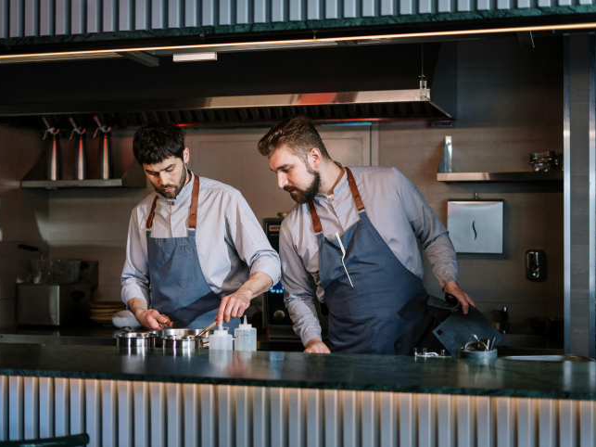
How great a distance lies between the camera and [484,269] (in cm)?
391

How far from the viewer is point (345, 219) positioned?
2.51 metres

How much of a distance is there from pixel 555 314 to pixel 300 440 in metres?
2.79

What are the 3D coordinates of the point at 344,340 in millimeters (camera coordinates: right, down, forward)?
(192, 487, 2470)

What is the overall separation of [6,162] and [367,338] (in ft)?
10.1

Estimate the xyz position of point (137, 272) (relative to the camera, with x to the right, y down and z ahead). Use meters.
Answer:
(-0.72, 0.22, 2.69)

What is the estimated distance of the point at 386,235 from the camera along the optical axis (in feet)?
8.07

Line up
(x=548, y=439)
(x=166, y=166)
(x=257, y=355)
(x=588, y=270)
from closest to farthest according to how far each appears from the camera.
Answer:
(x=548, y=439), (x=257, y=355), (x=166, y=166), (x=588, y=270)

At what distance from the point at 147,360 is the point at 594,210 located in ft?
8.32

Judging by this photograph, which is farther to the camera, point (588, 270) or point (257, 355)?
point (588, 270)

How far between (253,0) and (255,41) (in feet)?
0.37

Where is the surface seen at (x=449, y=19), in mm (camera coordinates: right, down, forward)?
(410, -552, 1615)

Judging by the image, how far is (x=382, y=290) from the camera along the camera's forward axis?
2.41 m

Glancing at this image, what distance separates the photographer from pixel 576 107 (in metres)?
3.20

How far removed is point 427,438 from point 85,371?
0.90 m

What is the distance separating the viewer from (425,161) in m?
4.00

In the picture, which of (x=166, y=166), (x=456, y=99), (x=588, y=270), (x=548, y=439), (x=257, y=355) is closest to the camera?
(x=548, y=439)

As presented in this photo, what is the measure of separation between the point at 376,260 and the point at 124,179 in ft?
7.64

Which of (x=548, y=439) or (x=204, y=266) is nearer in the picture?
(x=548, y=439)

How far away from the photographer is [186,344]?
1.89 metres

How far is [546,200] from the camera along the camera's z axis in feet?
12.5

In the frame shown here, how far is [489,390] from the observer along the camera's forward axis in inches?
53.5

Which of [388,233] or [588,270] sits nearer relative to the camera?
[388,233]
